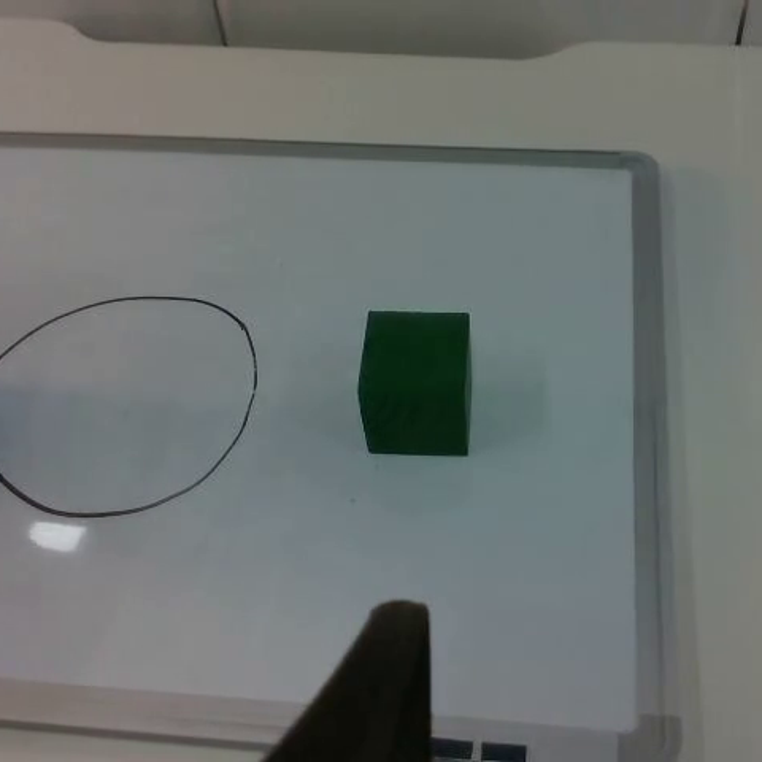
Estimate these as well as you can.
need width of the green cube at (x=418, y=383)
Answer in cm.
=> About 5.0 centimetres across.
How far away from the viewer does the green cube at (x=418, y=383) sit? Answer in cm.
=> The green cube at (x=418, y=383) sits about 42.9 centimetres away.
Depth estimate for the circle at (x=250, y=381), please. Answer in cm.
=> Somewhere near 50.3 centimetres.
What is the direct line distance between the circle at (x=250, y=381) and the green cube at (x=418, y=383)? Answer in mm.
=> Straight line: 118 millimetres.
